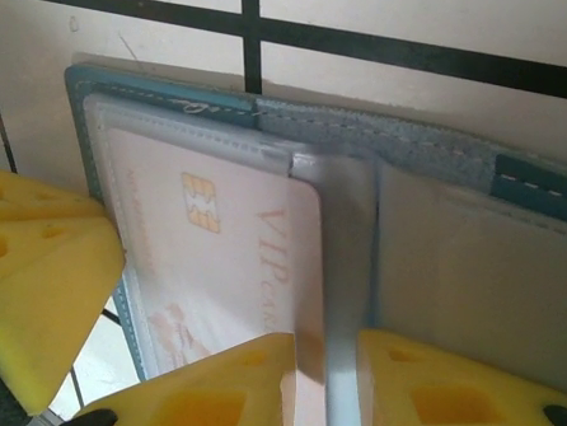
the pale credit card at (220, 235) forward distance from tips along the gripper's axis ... 1.4cm
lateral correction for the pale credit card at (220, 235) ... left
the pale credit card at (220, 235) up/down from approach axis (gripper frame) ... up: 1.7cm
